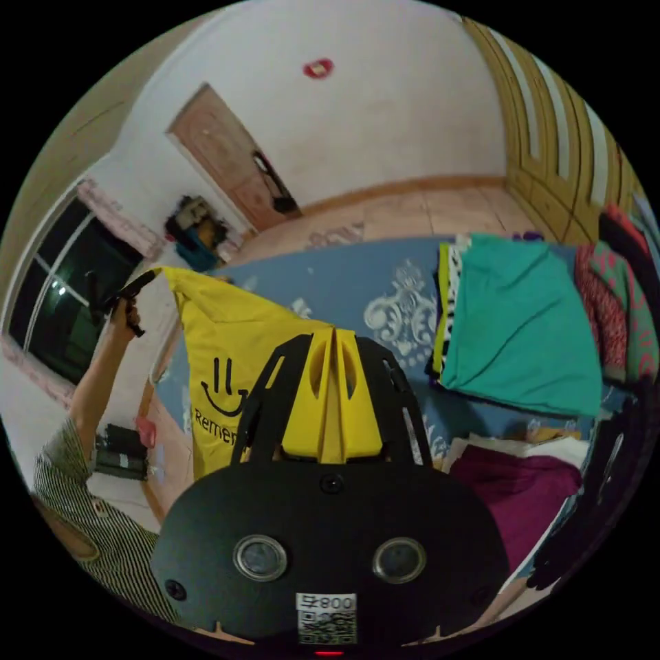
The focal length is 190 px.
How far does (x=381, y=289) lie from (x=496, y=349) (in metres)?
0.42

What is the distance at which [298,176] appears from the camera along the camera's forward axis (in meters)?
1.92

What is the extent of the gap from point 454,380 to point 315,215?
272.8cm

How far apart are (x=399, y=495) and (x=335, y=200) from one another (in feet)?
9.14

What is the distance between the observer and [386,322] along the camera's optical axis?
568mm

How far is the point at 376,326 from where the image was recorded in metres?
0.58

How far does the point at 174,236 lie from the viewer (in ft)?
7.60

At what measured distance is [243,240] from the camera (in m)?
3.05

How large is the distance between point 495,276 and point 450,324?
16.8 cm

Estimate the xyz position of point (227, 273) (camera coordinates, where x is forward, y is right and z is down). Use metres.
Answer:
(1.196, -0.731, -0.446)

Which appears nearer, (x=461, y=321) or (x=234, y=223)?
(x=461, y=321)

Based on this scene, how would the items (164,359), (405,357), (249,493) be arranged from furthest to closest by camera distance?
(164,359) > (405,357) > (249,493)

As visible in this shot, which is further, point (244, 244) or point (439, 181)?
point (244, 244)

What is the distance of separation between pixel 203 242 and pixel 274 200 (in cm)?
140.8

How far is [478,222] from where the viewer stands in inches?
49.41

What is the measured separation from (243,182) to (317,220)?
1314mm

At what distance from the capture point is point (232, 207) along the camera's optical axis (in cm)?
248.6

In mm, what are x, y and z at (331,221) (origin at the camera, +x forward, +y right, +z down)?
(2094, -2, -1396)

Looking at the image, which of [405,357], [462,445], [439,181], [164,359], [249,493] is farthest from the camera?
[164,359]

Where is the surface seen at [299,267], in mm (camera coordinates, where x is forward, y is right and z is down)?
(880, -155, -337)

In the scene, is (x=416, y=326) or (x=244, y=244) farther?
(x=244, y=244)

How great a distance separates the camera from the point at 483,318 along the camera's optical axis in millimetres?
305

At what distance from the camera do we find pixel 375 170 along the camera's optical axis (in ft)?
5.51
